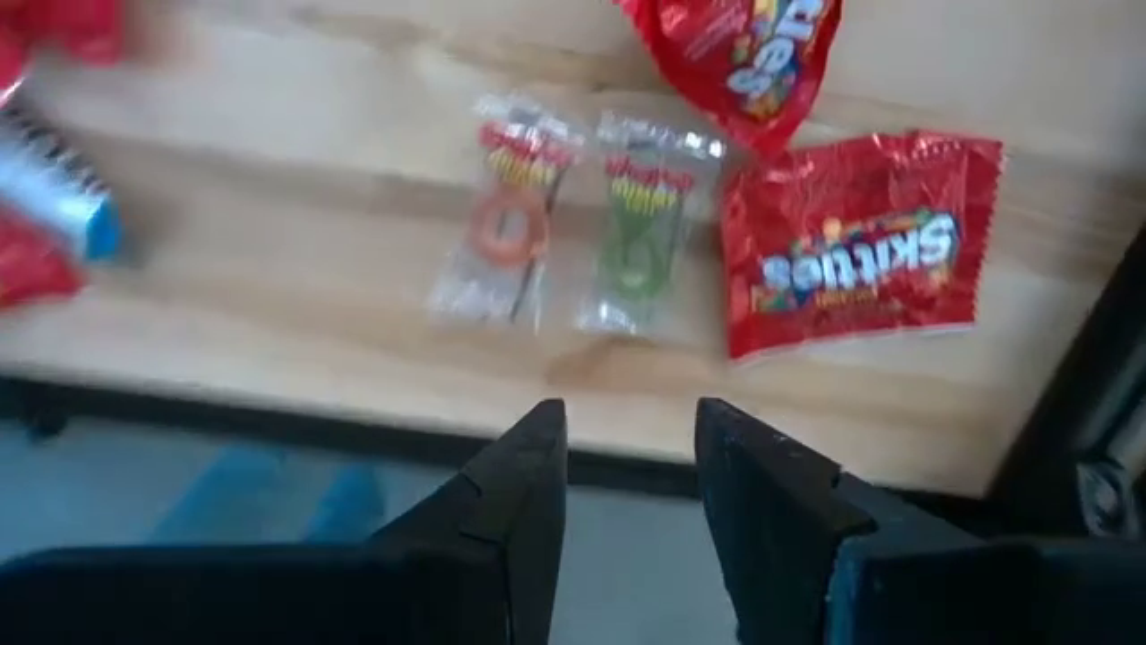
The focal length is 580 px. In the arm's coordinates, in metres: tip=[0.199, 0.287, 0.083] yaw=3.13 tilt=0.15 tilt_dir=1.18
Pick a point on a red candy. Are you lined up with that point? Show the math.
Red candy: pixel (853, 217)
Going straight down, the gripper lands at: (634, 244)
Error right in the image: about 0.067 m
Error up in the image: about 0.011 m
Image right, in the arm's axes = (cos(yaw), sin(yaw)) = (cos(3.13), sin(3.13)) = (-1.000, 0.012)
Image up, in the arm's axes = (-sin(yaw), cos(yaw)) = (-0.012, -1.000)
Move = error right * image right + error up * image up = 0.067 * (-1.000, 0.012) + 0.011 * (-0.012, -1.000) = (-0.067, -0.010) m
Target = tip + move = (0.199, 0.287) + (-0.067, -0.010) = (0.132, 0.277) m
Length of the move = sqrt((-0.067)^2 + (-0.010)^2) = 0.068 m
Lined up (within 0.02 m)? 0.068 >= 0.02, so no
